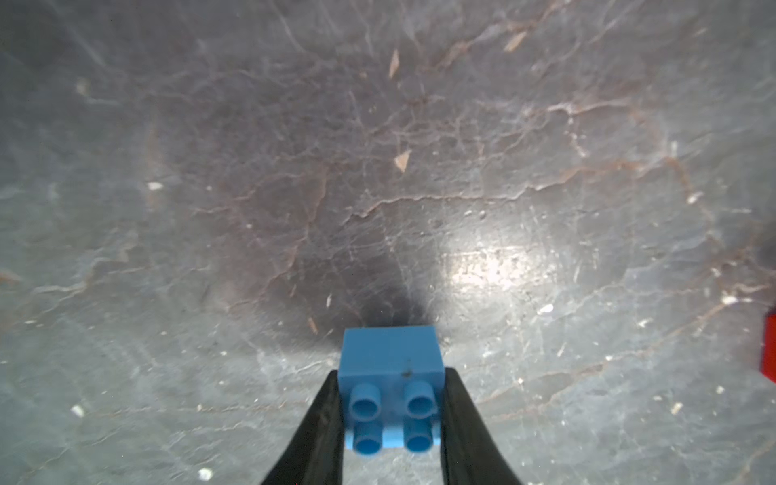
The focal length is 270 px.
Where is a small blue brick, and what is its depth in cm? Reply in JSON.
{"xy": [392, 367], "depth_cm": 8.3}
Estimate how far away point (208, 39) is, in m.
0.072
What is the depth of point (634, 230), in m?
0.095
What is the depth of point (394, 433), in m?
0.089
